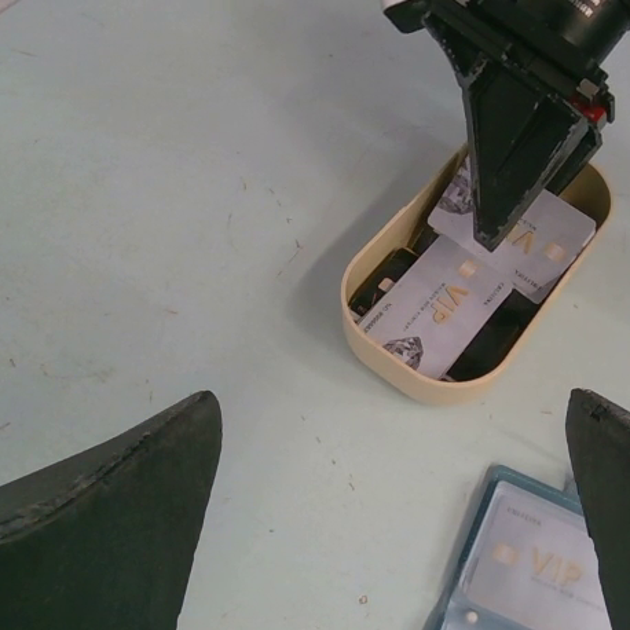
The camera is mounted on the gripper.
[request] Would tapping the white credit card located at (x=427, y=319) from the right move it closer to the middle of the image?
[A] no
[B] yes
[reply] B
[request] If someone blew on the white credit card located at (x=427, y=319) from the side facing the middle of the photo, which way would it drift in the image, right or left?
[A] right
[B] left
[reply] A
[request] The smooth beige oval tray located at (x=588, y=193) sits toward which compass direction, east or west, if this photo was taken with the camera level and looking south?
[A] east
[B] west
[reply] B
